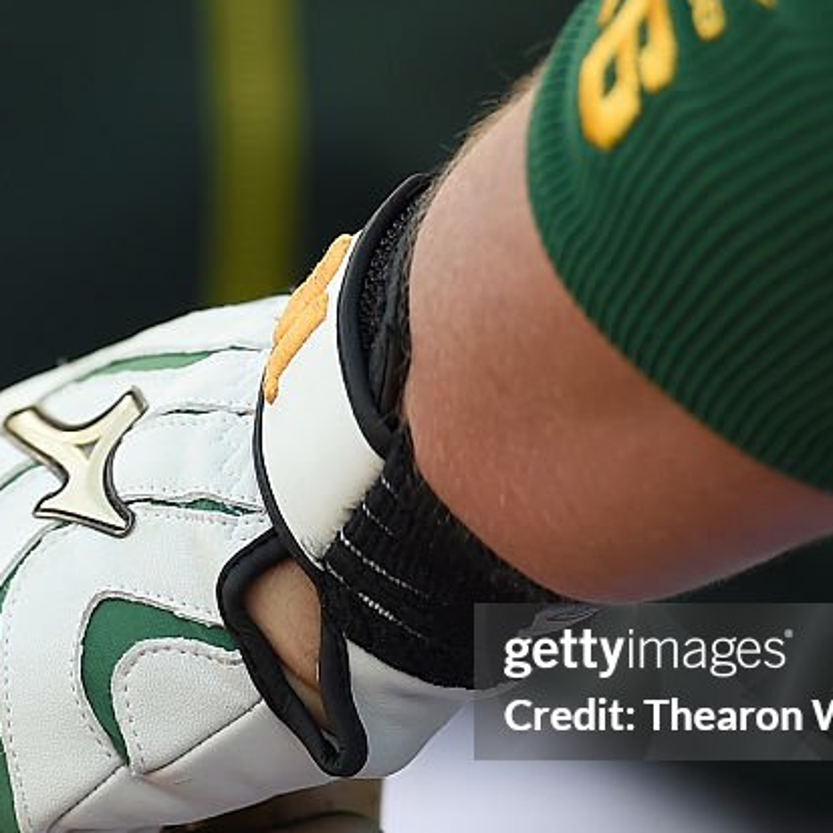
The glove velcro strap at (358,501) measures 41 millimeters across.
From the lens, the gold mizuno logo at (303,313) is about 483 millimeters away.
